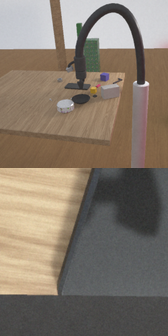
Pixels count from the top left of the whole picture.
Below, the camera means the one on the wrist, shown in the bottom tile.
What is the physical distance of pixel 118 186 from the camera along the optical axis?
0.13 m

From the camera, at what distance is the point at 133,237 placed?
137mm

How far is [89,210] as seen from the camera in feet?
0.42

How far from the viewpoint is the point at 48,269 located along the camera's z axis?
14.6cm

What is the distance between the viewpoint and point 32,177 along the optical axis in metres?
0.13

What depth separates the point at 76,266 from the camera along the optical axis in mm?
138
